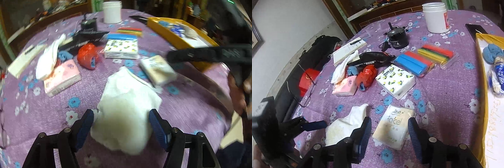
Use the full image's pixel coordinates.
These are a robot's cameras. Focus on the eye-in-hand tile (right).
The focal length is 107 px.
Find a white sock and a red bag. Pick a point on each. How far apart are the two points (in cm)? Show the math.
White sock: pixel (343, 70), depth ≈ 26.7 cm
Red bag: pixel (367, 75), depth ≈ 23.9 cm
Gap across the image ≈ 7.7 cm
Depth gap = 26.7 - 23.9 = 2.8 cm
Straight-line distance = √(gap across the image² + depth gap²) = √(7.7² + 2.8²) = 8.2 cm
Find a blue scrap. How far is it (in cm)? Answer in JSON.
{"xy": [352, 71], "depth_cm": 27.2}
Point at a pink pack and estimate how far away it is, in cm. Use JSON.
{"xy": [345, 86], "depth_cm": 26.0}
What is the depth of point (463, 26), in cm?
28.3
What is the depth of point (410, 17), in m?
0.473
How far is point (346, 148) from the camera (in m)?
0.068
